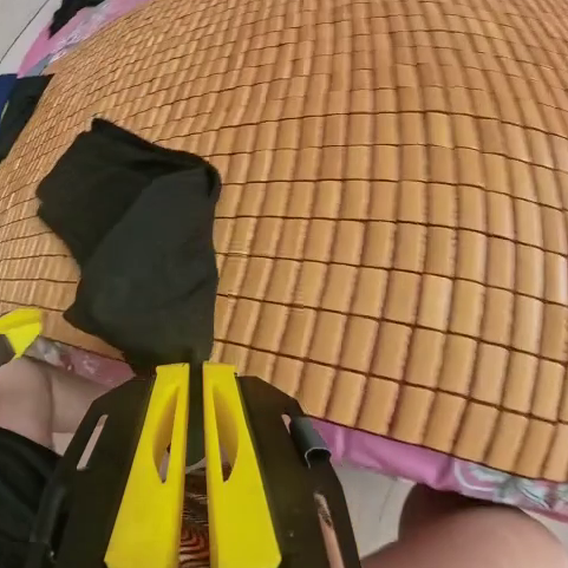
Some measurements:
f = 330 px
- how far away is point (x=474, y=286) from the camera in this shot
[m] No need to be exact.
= 0.23
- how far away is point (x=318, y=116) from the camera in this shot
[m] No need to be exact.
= 0.33
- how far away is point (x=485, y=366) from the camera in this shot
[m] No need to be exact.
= 0.21
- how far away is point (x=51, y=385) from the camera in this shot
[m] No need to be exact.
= 0.43
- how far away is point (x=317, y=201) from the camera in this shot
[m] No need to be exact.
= 0.30
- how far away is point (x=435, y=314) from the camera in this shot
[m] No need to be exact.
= 0.23
